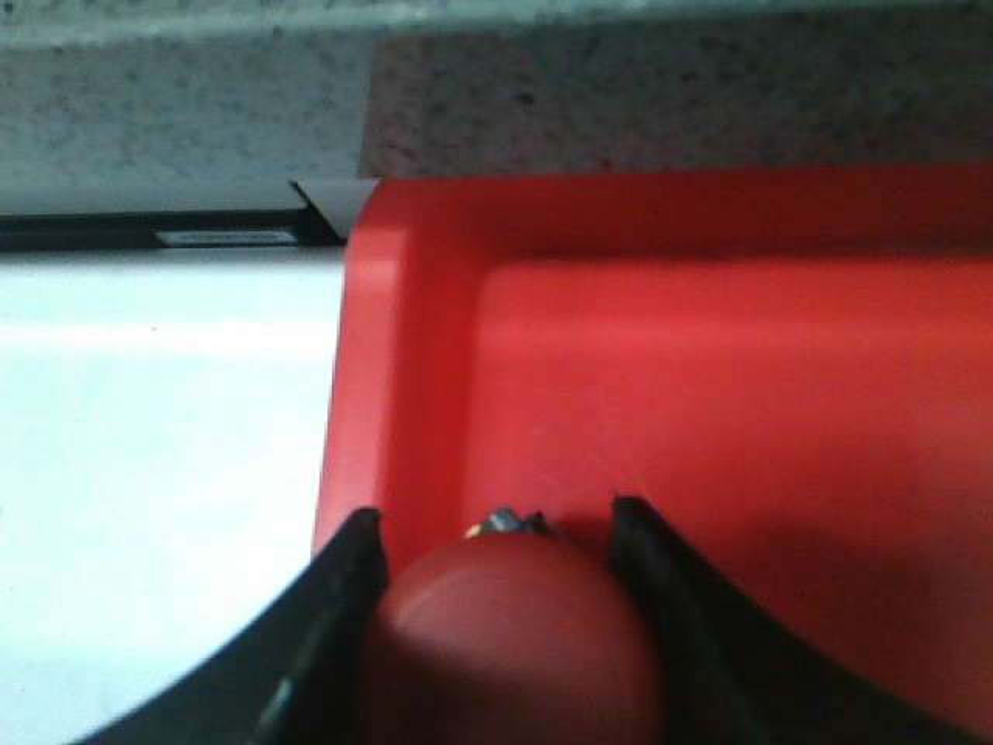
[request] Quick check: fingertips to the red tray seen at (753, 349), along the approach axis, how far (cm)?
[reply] 7.1
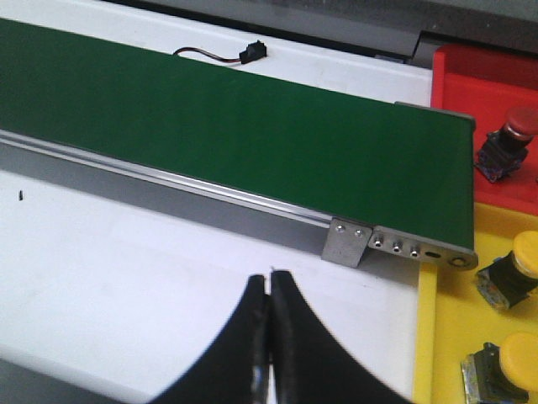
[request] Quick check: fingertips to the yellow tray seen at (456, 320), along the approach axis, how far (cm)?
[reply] 19.6
